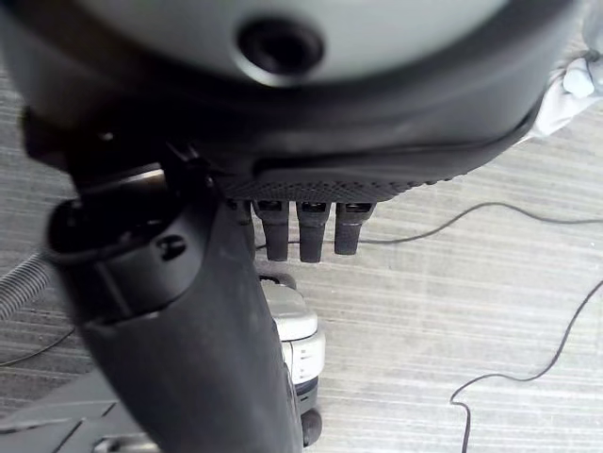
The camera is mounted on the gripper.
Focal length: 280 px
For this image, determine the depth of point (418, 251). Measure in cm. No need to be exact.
Approximately 67 cm
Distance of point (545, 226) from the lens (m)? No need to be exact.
Approximately 0.72 m
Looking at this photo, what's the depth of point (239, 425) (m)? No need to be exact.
Approximately 0.07 m
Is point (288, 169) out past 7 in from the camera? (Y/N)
N
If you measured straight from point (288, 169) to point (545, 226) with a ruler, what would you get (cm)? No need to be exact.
Approximately 90 cm
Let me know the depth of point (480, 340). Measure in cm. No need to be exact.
Approximately 70 cm
